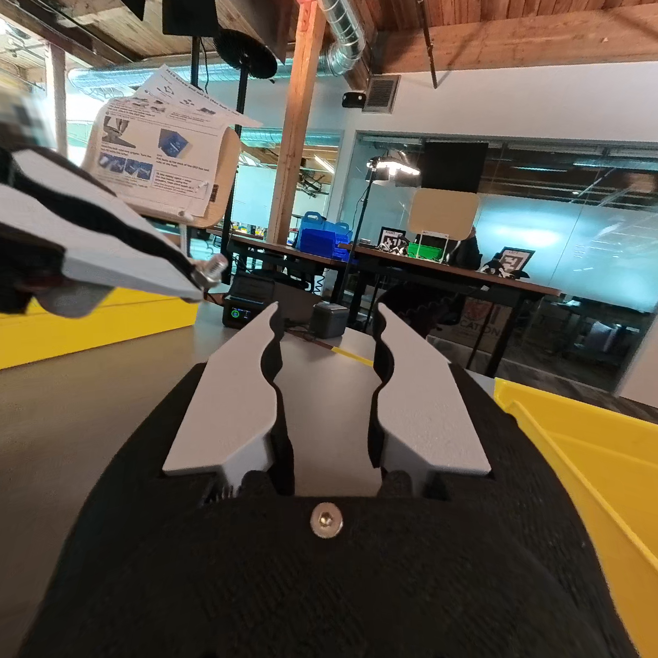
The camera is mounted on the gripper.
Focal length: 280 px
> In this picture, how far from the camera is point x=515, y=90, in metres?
About 2.94 m.
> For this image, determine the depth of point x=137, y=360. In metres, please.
About 0.32 m.
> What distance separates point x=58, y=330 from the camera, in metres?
About 0.27 m.
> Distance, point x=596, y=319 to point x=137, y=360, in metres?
About 4.26 m.
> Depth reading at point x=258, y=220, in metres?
About 4.41 m.
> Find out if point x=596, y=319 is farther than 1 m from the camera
Yes.
